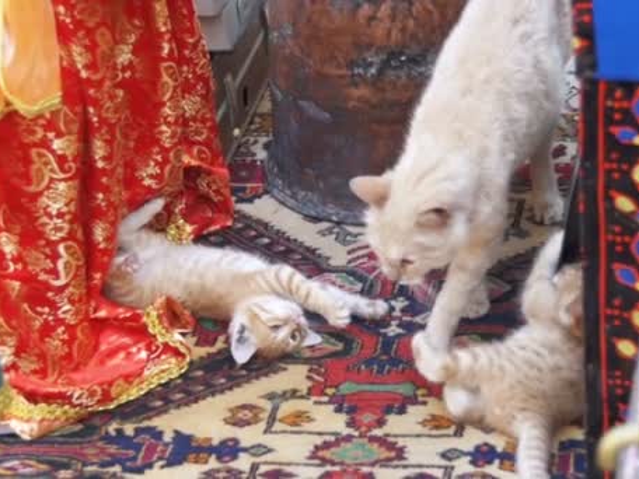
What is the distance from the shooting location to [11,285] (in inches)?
115

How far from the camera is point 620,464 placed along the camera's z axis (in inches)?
54.1

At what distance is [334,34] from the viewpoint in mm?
3500

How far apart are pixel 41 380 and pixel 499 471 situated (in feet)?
3.28

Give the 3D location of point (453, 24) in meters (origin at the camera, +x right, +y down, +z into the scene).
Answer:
(0.33, -0.53, 3.43)

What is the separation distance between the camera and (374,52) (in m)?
3.48

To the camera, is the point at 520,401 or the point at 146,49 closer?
the point at 520,401

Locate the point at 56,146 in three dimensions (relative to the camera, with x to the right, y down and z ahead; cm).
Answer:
(-54, -19, 286)

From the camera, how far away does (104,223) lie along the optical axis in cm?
311

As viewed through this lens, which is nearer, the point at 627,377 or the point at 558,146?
the point at 627,377

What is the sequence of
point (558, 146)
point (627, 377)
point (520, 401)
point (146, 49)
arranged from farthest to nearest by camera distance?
point (558, 146) > point (146, 49) > point (520, 401) > point (627, 377)

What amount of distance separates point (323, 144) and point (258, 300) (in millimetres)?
670

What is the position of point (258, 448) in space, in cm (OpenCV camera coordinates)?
(-12, 42, 279)

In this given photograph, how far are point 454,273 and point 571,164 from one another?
1.07 metres

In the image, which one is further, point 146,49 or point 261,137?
point 261,137

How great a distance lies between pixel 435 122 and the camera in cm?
285

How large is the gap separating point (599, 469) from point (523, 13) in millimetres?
1117

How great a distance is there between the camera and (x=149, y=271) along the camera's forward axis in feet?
10.8

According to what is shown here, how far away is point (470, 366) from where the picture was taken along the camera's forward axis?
2.76 metres

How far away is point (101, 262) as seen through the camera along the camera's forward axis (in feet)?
10.3

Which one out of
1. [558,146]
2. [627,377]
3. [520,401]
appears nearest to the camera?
[627,377]

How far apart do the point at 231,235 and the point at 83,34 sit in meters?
0.86

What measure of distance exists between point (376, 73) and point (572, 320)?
1050 mm
